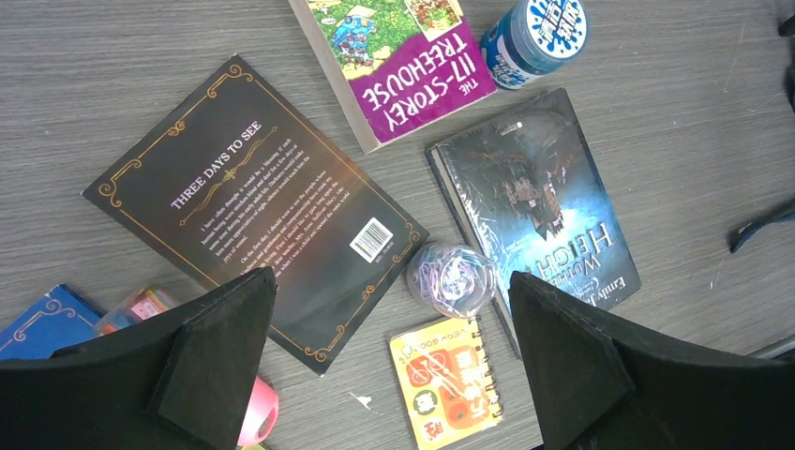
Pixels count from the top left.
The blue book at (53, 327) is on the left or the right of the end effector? Left.
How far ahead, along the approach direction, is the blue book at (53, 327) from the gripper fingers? Approx. 3.7 cm.
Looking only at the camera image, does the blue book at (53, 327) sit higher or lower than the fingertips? Lower.
